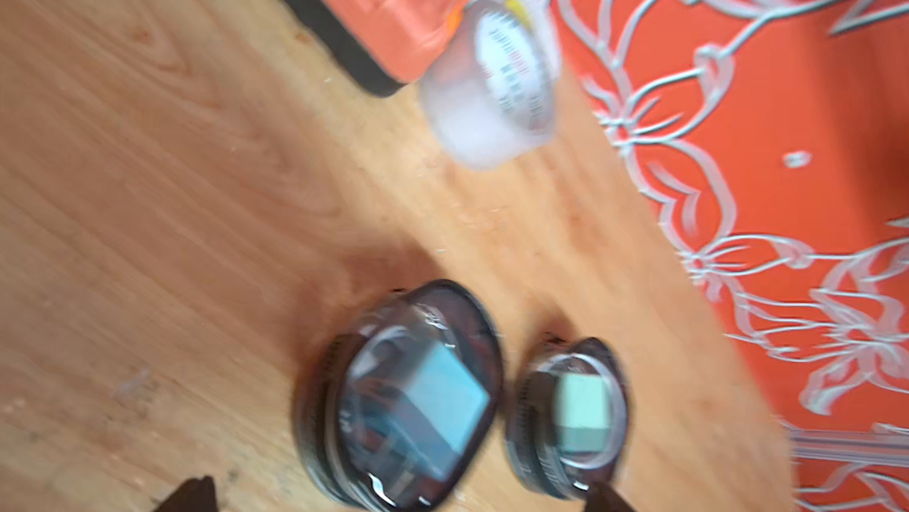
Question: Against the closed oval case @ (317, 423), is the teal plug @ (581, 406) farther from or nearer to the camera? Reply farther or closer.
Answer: farther

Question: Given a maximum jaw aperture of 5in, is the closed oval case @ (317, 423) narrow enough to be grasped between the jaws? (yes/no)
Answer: yes

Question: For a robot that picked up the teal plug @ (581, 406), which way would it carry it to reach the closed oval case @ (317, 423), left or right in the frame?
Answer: left

